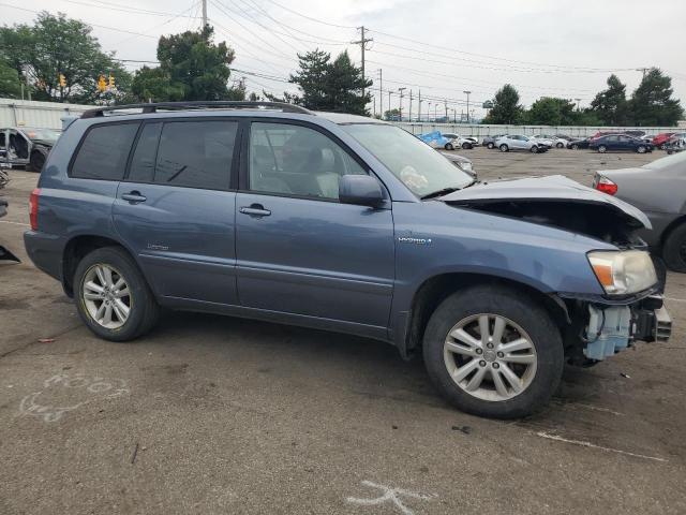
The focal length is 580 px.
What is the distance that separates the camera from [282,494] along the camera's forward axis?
2672mm

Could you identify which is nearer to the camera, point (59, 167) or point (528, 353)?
point (528, 353)

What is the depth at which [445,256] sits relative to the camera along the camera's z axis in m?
3.29

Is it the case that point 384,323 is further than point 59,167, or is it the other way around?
point 59,167

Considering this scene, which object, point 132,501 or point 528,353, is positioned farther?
point 528,353

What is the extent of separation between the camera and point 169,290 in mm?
4316

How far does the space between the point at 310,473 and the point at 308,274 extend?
4.26 feet

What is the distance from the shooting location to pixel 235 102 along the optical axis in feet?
13.9

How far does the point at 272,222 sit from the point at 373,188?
77cm

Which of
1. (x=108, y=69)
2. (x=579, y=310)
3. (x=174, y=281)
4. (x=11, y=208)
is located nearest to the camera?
(x=579, y=310)

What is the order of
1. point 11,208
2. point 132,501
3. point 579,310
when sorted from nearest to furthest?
point 132,501
point 579,310
point 11,208

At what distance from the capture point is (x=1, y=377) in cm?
393

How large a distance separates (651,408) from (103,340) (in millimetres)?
3975

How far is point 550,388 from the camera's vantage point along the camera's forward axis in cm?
321

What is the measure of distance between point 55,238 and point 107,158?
2.58 ft

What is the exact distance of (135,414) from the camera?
340 centimetres

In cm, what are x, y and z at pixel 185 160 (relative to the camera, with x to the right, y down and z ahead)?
(-116, -72, 424)

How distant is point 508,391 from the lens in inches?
130

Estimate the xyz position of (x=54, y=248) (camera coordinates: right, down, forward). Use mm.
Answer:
(-2345, -74, 4672)

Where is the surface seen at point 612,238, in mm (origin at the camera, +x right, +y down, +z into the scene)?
(1653, -115, 3529)

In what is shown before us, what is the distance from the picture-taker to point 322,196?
3725 millimetres

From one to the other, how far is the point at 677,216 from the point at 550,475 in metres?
5.02

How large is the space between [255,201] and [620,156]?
147 ft
